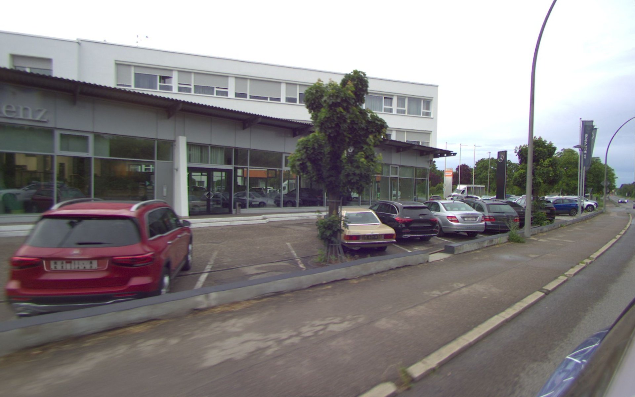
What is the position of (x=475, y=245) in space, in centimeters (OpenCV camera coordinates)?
(429, 130, 867)

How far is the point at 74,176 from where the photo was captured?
43.0ft

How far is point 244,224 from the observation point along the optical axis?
15.9 m

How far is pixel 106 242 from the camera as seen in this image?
4.27 metres

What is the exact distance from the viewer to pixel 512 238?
10.5 m

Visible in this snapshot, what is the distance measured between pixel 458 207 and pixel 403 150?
44.5ft

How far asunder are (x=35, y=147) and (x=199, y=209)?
321 inches

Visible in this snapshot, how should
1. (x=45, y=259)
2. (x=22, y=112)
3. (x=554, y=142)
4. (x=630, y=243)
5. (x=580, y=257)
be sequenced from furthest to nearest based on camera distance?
(x=554, y=142), (x=22, y=112), (x=630, y=243), (x=580, y=257), (x=45, y=259)

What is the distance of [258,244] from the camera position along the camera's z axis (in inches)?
436

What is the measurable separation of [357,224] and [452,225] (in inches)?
188

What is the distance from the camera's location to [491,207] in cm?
1505

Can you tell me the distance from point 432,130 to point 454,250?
23.9m

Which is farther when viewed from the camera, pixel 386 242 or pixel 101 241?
pixel 386 242

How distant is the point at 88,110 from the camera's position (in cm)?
1319

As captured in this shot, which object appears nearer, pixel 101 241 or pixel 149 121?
pixel 101 241

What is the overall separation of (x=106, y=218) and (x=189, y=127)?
1226 cm

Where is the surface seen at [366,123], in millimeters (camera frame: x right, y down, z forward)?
(1343, -1726, 8298)

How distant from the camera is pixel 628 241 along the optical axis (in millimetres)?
11704

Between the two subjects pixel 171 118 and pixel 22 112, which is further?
pixel 171 118

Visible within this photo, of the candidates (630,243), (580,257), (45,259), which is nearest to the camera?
(45,259)

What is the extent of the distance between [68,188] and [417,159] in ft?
80.3

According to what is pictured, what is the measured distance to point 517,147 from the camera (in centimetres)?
2067

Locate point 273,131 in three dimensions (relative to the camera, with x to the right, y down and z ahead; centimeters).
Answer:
(-231, -348, 1885)
